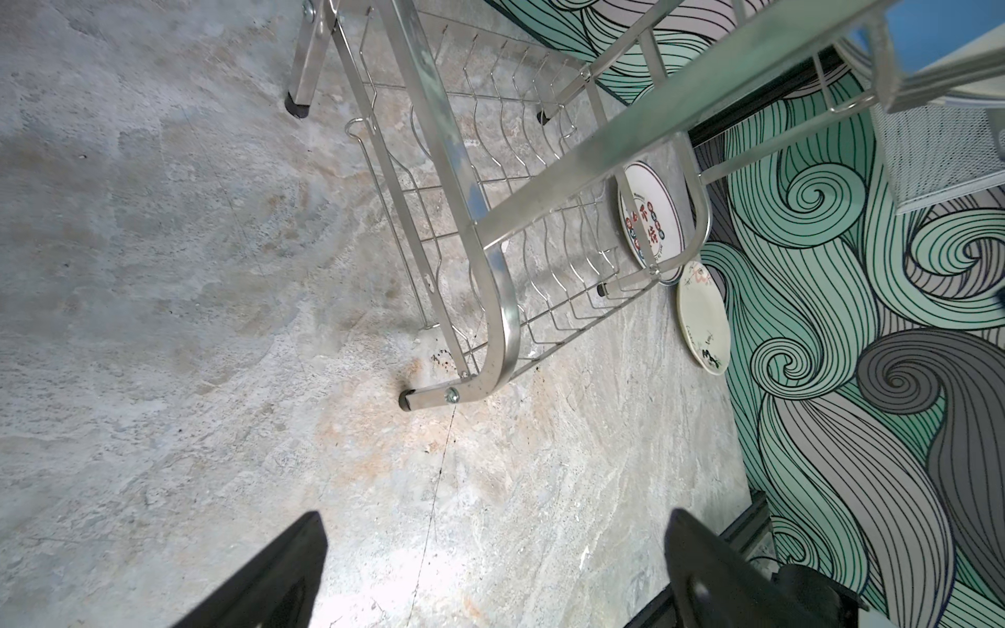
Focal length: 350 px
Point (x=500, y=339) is 141 mm above the table.
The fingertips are 184 mm off the table.
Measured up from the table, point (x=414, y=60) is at 150 mm.
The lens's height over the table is 266 mm.
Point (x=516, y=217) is 174 mm above the table.
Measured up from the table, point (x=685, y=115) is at 238 mm.
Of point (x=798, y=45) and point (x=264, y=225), point (x=798, y=45) is higher.
